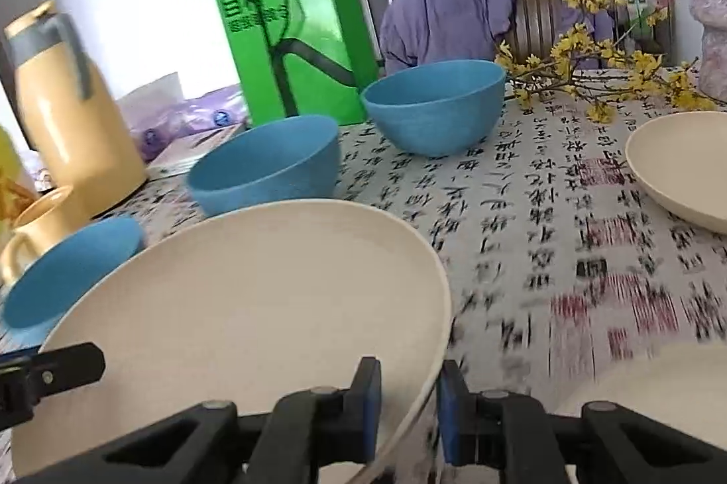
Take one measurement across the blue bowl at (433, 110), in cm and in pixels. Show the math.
True size: about 12.4 cm
Opposite edges: (373, 121), (503, 98)
Size in pixels = sqrt((503 - 373)^2 + (121 - 98)^2) = 132 px
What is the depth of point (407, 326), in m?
0.177
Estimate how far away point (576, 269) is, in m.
0.310
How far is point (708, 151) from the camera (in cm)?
38.9
